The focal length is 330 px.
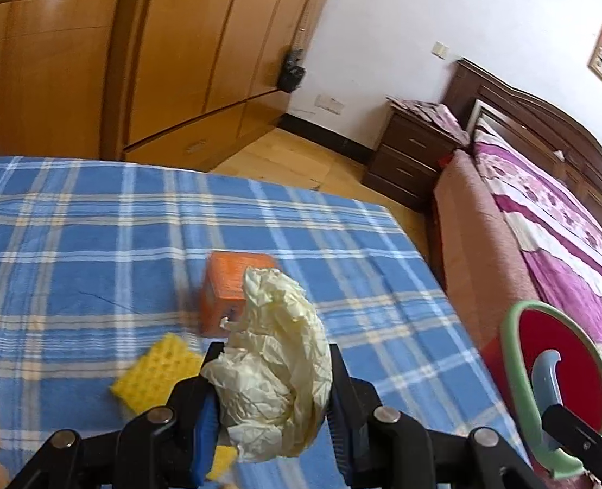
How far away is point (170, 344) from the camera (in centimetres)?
18.9

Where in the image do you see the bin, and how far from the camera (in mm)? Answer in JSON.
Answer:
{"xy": [515, 374], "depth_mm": 273}

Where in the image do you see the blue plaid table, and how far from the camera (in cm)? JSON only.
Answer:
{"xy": [38, 255], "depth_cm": 21.0}

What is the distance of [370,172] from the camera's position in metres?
1.903

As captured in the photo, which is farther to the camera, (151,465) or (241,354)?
(241,354)

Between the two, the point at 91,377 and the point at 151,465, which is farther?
the point at 91,377

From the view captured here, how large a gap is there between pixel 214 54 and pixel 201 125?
0.903ft

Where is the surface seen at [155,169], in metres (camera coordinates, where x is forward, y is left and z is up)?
(0.357, 0.168, 0.090)

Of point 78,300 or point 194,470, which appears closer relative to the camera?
point 194,470

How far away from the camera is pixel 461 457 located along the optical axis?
60 millimetres

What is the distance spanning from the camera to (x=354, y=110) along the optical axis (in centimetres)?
206.7

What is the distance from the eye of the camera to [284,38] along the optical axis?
1.430 meters

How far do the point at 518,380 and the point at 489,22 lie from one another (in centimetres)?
219.1

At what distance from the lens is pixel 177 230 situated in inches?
11.52

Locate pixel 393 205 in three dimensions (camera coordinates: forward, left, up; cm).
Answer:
(188.9, -54.1, 23.1)

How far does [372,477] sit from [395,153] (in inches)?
75.16

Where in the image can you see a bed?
(580, 261)

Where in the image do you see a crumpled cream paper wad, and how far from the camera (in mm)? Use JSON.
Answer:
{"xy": [276, 374], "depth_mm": 89}

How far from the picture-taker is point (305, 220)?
381mm

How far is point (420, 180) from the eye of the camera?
1843 millimetres

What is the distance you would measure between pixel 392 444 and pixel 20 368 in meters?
0.213
